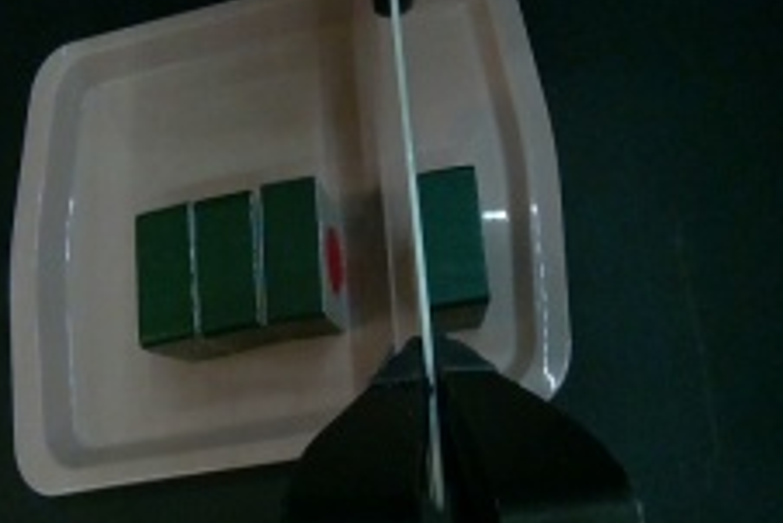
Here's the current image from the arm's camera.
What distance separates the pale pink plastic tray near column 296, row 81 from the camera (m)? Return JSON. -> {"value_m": 0.214}
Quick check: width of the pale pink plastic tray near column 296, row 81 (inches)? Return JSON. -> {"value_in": 5.4}
